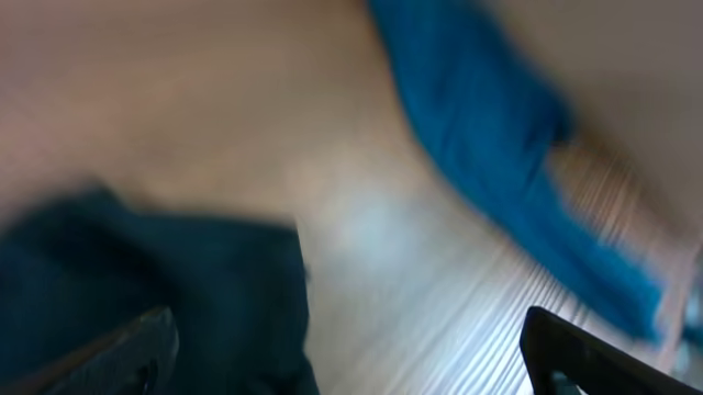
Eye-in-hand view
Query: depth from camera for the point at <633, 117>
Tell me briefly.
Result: 24.0 inches.
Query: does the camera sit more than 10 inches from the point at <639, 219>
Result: yep
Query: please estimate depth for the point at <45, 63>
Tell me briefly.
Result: About 11.4 inches.
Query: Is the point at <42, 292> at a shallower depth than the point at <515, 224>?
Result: yep
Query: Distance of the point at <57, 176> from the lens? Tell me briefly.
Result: Its depth is about 10.3 inches.
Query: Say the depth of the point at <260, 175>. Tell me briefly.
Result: 13.0 inches from the camera.
